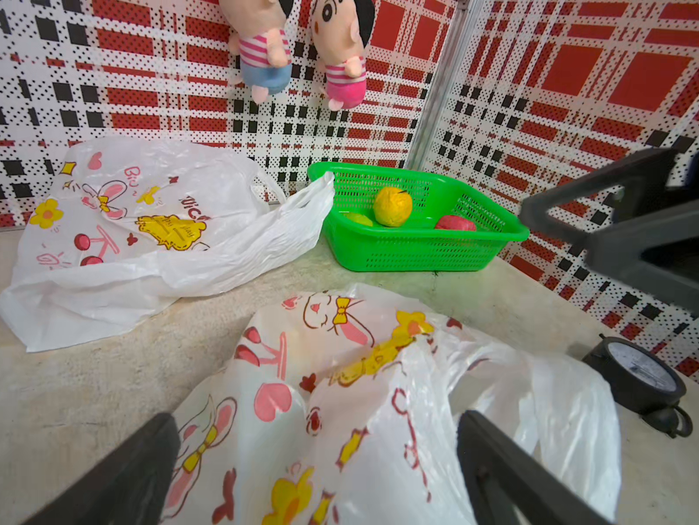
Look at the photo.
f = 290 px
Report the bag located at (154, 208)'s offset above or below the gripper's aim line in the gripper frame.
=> 3.8cm down
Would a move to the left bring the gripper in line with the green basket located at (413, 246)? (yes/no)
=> No
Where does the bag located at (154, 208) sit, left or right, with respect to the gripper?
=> Left
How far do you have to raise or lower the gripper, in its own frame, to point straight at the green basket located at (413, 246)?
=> 10.4cm down
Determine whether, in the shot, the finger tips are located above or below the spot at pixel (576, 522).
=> Above
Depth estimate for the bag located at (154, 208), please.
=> 40.9cm
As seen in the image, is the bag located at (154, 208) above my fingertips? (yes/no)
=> Yes
